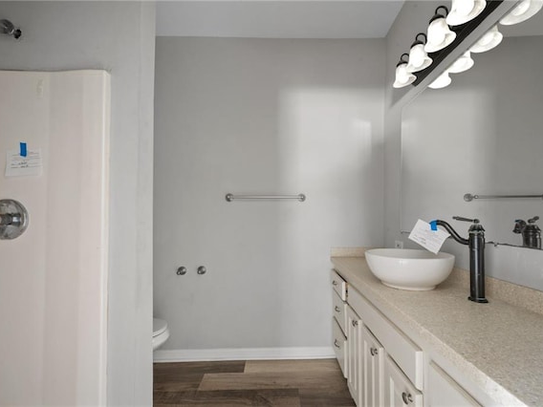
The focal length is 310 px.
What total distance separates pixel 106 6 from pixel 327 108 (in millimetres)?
1557

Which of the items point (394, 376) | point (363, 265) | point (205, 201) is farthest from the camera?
point (205, 201)

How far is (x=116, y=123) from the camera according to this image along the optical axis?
1173mm

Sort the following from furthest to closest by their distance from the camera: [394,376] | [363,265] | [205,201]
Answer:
[205,201], [363,265], [394,376]

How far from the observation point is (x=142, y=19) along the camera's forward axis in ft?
3.91

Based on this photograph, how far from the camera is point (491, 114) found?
120cm

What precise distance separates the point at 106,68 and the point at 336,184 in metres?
1.64

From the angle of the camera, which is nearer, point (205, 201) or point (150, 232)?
point (150, 232)

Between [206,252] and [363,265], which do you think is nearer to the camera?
[363,265]

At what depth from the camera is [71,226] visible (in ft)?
3.74

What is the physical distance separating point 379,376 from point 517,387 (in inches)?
29.7

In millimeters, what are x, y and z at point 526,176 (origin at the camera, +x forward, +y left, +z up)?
(1052, -884, 95)

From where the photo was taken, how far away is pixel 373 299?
1.32 meters

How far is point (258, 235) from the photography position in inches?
92.0

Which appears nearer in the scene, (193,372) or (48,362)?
(48,362)

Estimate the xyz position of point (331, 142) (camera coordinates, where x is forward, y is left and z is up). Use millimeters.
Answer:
(2340, -454, 460)

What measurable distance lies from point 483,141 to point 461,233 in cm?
43

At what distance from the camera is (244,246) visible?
2.33 m

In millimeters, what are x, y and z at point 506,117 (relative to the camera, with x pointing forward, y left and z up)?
(1126, -870, 320)

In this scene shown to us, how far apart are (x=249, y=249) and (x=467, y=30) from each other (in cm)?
181

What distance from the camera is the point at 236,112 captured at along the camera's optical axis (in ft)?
7.68

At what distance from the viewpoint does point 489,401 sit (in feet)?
2.02

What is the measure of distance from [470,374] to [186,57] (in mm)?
2475
